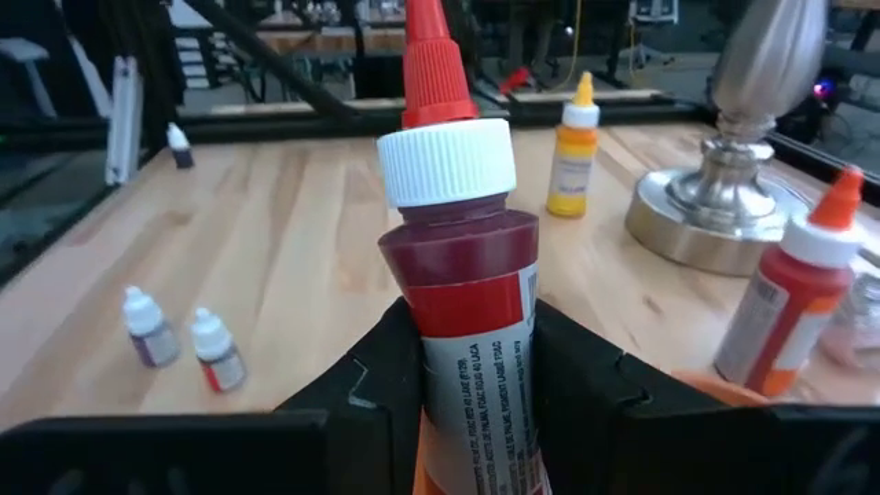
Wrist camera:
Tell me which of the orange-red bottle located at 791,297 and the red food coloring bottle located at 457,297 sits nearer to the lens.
the red food coloring bottle

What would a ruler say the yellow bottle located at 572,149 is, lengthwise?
~11.9 cm

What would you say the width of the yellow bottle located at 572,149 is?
~3.3 cm

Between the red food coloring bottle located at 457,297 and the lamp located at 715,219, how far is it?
~32.1 cm

